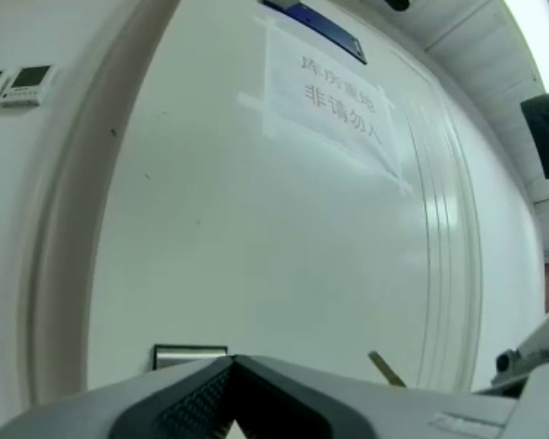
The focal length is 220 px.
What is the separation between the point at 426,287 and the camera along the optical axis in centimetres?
42.0

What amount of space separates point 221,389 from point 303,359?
185 millimetres

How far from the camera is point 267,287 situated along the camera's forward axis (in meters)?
0.223

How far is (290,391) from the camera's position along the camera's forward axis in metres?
0.064

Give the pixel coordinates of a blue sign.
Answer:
(309, 22)

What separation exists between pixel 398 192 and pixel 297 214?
26.3 centimetres

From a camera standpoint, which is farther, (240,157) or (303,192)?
(303,192)

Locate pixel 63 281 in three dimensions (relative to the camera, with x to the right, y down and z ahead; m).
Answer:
(-0.233, 0.063, 0.169)

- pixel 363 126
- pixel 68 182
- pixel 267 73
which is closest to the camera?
pixel 68 182

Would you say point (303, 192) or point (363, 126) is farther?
point (363, 126)

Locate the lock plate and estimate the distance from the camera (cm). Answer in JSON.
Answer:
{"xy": [189, 356], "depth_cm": 16.3}

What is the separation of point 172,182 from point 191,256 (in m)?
0.074

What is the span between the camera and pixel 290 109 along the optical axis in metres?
0.306

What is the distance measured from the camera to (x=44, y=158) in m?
0.194

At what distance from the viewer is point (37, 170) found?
0.187 metres

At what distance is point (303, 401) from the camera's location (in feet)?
0.188

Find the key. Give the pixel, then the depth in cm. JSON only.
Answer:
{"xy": [385, 370], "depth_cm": 30.9}

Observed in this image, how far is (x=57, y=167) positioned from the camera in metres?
0.198

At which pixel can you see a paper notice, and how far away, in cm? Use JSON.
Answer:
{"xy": [327, 101], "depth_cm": 35.9}

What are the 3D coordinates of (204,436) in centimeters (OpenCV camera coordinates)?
(-2.3, 8.5, 5.9)

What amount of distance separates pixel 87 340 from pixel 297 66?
463 mm
